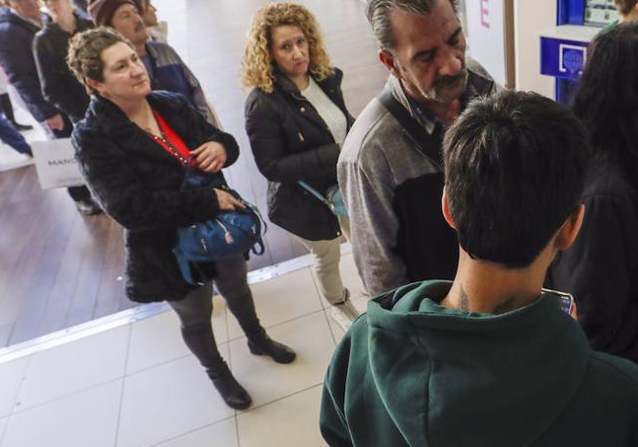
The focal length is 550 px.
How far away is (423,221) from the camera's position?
156cm

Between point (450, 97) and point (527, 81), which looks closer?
point (450, 97)

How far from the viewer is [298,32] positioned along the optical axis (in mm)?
2226

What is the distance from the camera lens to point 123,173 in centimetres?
206

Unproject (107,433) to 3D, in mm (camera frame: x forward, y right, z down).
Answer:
(2786, -956, 977)

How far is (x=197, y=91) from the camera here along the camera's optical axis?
11.2 ft

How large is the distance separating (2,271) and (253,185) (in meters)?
1.81

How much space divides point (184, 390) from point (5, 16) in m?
2.79

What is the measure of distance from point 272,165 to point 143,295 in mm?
709

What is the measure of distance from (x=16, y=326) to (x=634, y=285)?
11.8 feet

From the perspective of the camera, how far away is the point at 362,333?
0.92 meters

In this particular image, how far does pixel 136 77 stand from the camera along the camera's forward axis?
6.81ft

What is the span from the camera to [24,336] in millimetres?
3598

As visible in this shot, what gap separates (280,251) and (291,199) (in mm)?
1358

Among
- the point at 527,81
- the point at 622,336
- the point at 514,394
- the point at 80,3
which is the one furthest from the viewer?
the point at 80,3

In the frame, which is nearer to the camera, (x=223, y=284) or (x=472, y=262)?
(x=472, y=262)

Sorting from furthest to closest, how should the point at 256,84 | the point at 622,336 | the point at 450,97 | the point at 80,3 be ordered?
the point at 80,3 > the point at 256,84 > the point at 450,97 > the point at 622,336

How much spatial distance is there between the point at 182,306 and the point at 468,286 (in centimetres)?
181

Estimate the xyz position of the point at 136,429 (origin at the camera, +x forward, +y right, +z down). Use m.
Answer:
(2.75, -0.82, 0.95)

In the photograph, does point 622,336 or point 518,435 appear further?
point 622,336

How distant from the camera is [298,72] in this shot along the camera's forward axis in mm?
2276

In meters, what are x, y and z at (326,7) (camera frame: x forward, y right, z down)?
(9.00, 0.18, -3.56)

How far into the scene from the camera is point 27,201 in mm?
5139
